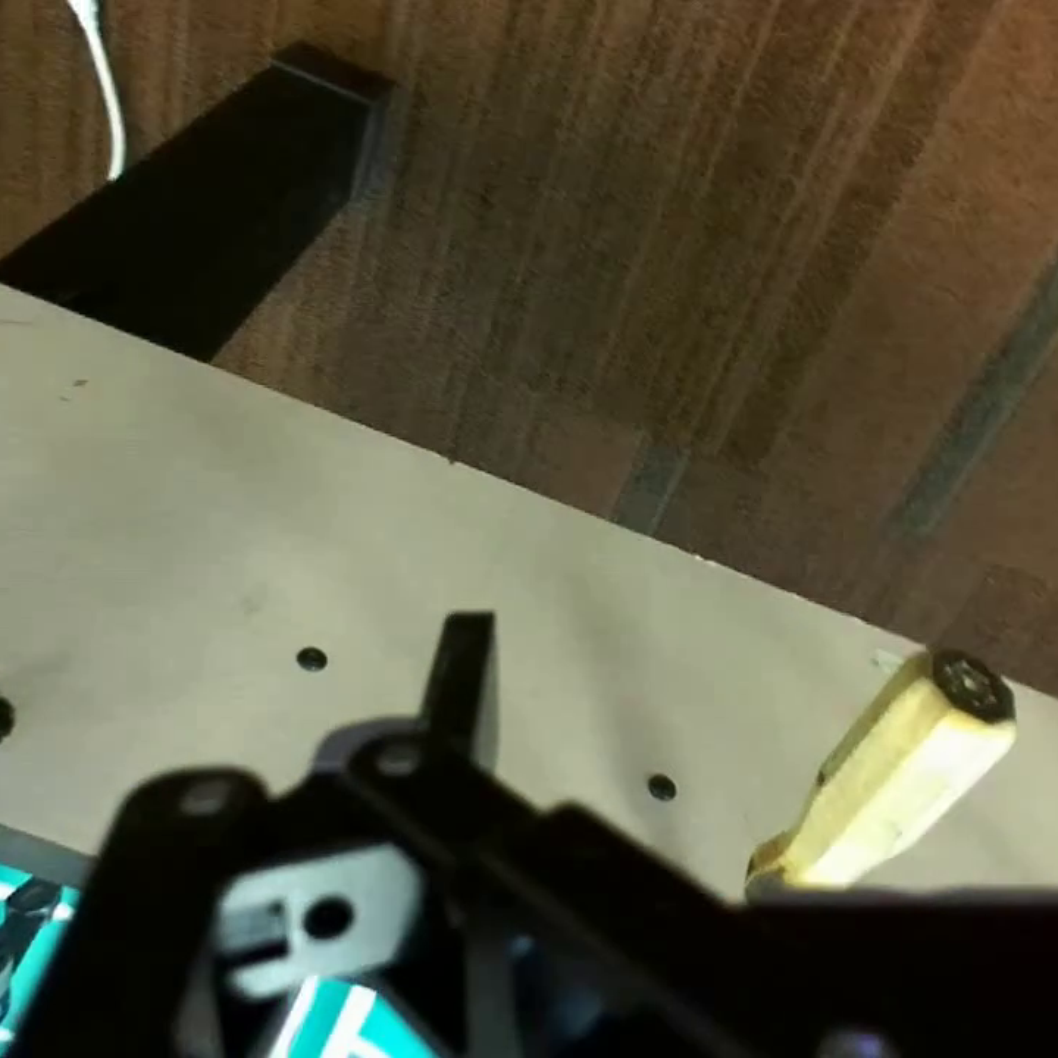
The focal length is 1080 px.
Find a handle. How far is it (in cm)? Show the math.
Position in the image: (895, 770)
Edge pixels: (833, 751), (930, 827)
Size in the image = sqrt((930 - 833)**2 + (827 - 751)**2) = 123 px
Real size ~ 3.7 cm
Distance = focal length * real size / size in the image = 1080 * 3.7 / 123 = 32.5 cm
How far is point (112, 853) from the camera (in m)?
0.099
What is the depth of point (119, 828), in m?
0.103
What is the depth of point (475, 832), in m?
0.099
